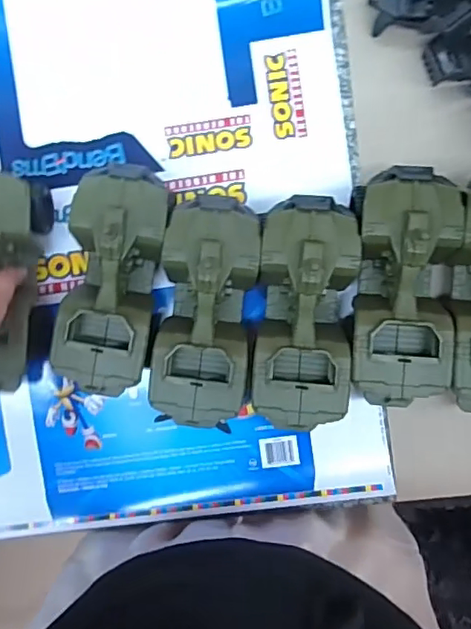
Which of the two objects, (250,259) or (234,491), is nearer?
(250,259)

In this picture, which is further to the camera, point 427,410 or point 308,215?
point 427,410

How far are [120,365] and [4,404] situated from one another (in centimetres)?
14.9

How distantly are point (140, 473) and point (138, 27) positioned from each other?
1.368ft

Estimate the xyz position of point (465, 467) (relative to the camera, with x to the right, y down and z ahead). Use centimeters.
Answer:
(23.8, 15.8, 58.7)

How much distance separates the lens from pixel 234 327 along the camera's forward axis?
1.630 feet

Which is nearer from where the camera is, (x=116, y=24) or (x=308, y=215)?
(x=308, y=215)

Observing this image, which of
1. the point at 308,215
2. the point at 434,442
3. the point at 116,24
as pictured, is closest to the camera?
the point at 308,215

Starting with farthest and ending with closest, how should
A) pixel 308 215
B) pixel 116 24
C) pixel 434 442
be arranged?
pixel 434 442
pixel 116 24
pixel 308 215

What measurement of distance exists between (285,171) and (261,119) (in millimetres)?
52

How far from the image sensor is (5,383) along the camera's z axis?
19.02 inches

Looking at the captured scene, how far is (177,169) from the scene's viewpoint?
0.50 m

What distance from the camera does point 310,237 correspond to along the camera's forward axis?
438 millimetres

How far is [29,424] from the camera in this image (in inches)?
20.59

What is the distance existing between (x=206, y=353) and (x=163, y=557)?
6.41 inches

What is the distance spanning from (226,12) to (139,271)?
0.25 meters

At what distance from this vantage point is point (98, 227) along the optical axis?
0.43 m

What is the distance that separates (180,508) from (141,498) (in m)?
0.04

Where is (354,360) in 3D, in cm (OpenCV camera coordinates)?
(9.6, 3.7, 44.9)

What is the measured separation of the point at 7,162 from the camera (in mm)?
504

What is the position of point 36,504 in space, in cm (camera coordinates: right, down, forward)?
(-19.3, 18.3, 52.6)

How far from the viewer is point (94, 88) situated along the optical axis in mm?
504

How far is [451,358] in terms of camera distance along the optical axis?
44.7 cm
